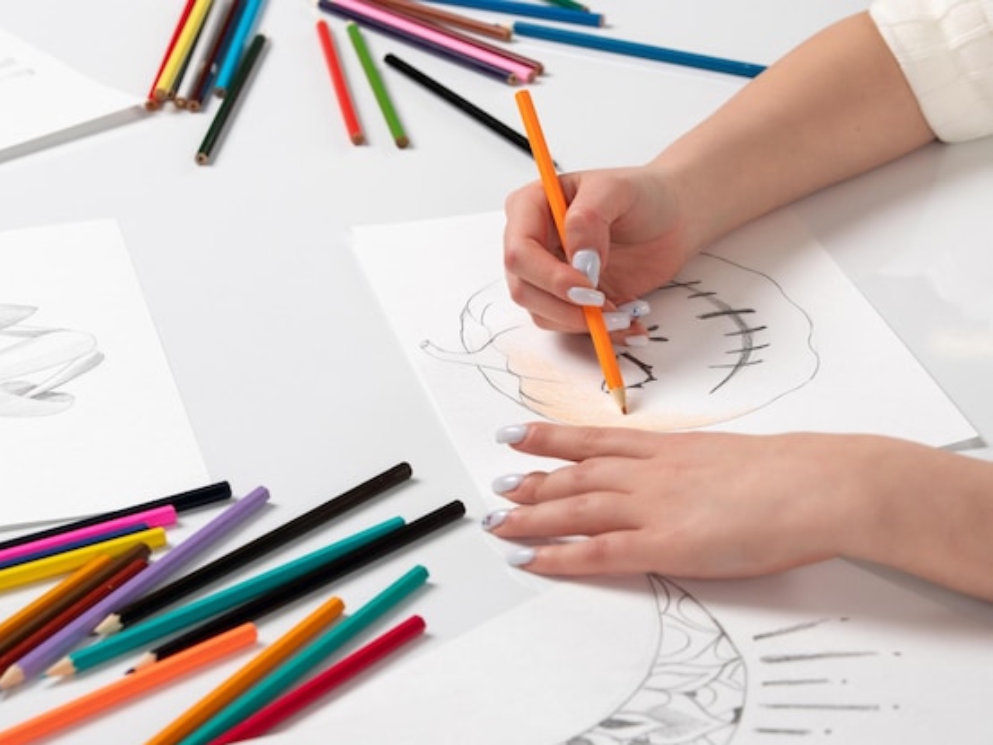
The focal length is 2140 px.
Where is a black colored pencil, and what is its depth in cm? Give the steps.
Location: (309, 582)
Edge pixels: (140, 665), (464, 507)
Size in pixels = sqrt((464 - 140)**2 + (665 - 507)**2) = 360 px
Actual size ~ 15.7 cm
Distance = focal length * actual size / size in pixels = 2140 * 15.7 / 360 = 93.3 cm
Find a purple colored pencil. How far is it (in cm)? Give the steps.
Location: (133, 587)
Edge pixels: (0, 684), (266, 490)
Size in pixels = sqrt((266 - 0)**2 + (684 - 490)**2) = 329 px
Actual size ~ 14.2 cm
Distance = focal length * actual size / size in pixels = 2140 * 14.2 / 329 = 92.4 cm
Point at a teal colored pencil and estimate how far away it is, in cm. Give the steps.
Location: (216, 604)
Edge pixels: (47, 672), (403, 521)
Size in pixels = sqrt((403 - 47)**2 + (672 - 521)**2) = 387 px
Actual size ~ 16.3 cm
Distance = focal length * actual size / size in pixels = 2140 * 16.3 / 387 = 90.1 cm
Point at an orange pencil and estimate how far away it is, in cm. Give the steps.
Location: (557, 216)
Edge pixels: (521, 90), (625, 410)
Size in pixels = sqrt((625 - 521)**2 + (410 - 90)**2) = 336 px
Actual size ~ 17.1 cm
Distance = focal length * actual size / size in pixels = 2140 * 17.1 / 336 = 108.9 cm
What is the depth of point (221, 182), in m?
1.208
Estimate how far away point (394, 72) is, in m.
1.308
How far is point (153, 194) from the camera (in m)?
1.197
